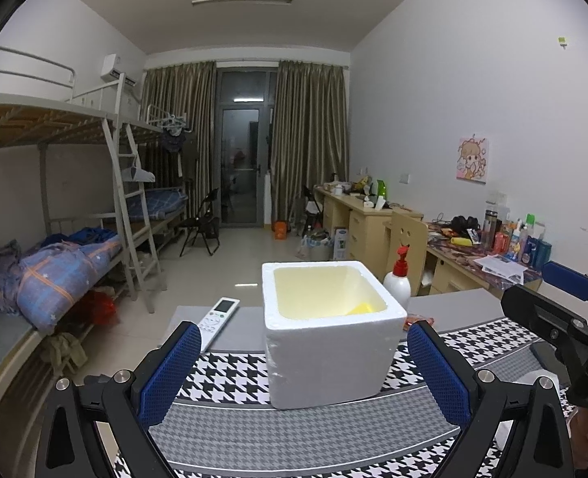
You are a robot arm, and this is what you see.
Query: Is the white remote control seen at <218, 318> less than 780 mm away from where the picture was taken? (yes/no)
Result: Yes
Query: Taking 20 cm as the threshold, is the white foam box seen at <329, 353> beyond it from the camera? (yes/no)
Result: Yes
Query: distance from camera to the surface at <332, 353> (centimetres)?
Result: In camera coordinates, the surface at <332, 353> has a depth of 27.3 cm.
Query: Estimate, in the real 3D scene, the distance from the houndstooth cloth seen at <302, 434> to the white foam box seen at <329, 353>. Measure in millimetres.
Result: Going straight from the houndstooth cloth seen at <302, 434> to the white foam box seen at <329, 353> covers 131 mm.
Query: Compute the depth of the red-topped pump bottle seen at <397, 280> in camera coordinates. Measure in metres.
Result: From the viewpoint of this photo, the red-topped pump bottle seen at <397, 280> is 0.413 m away.
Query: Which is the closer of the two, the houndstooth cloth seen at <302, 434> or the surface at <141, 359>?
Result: Comparing how far the houndstooth cloth seen at <302, 434> and the surface at <141, 359> are from the camera, the nearer is the houndstooth cloth seen at <302, 434>.
